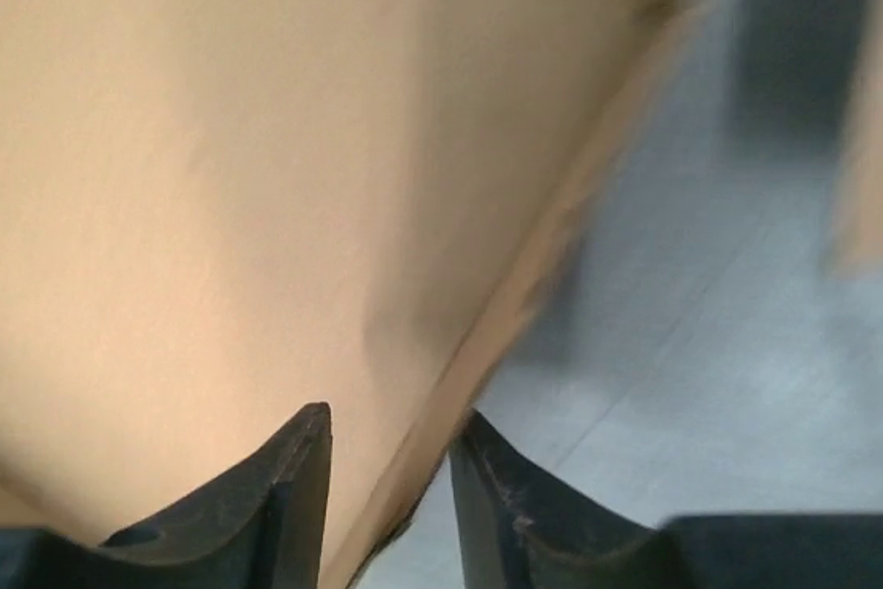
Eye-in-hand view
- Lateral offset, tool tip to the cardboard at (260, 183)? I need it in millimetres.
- 34 millimetres to the left, roughly.
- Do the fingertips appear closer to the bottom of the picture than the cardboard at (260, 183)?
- Yes.
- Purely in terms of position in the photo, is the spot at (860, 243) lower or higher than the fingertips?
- The spot at (860, 243) is higher in the photo.
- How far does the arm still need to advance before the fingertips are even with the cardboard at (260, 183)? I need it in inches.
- The cardboard at (260, 183): 2.3 inches.
